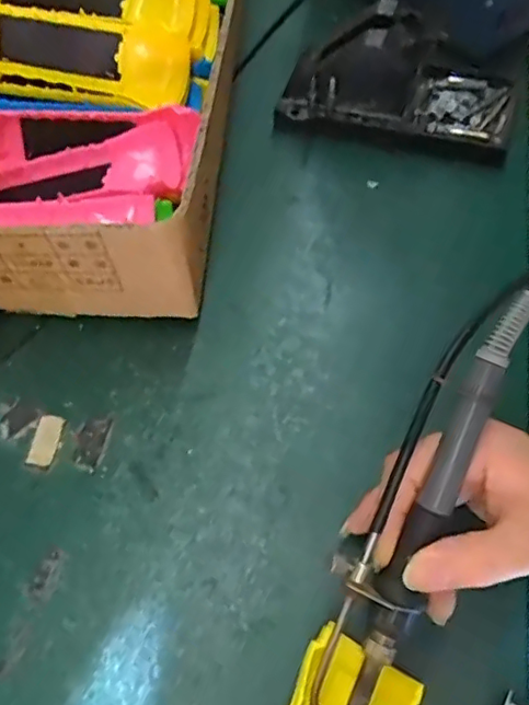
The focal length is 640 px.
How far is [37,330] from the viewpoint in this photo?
39.4cm

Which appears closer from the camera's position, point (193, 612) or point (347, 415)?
point (193, 612)

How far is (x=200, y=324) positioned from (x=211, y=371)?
0.104ft

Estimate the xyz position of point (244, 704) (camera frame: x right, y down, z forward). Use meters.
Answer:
(-0.010, 0.164, 0.303)

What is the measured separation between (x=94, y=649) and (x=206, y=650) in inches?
2.17

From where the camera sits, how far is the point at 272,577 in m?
0.33

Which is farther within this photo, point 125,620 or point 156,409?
point 156,409

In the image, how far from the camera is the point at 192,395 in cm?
37.4

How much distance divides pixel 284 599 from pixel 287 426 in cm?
9.1

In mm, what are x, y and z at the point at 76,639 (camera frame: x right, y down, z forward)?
(-94, 142, 314)

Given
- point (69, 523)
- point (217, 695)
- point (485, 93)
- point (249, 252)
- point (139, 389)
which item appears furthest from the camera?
point (485, 93)

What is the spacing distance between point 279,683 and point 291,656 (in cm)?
1.3

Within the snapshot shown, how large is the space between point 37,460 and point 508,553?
0.24 metres

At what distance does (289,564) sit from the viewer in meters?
0.33

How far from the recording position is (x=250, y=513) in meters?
0.34

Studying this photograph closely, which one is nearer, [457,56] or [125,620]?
[125,620]

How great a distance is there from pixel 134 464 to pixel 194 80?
26.8 cm

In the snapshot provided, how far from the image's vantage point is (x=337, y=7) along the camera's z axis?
54.9 cm

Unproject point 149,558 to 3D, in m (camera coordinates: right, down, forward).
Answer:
(-0.060, 0.107, 0.331)

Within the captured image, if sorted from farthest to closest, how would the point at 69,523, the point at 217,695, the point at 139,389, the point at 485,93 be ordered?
the point at 485,93, the point at 139,389, the point at 69,523, the point at 217,695

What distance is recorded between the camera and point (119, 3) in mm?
431

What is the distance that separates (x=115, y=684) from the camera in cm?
30.4

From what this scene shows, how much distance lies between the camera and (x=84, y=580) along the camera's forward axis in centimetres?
32.6
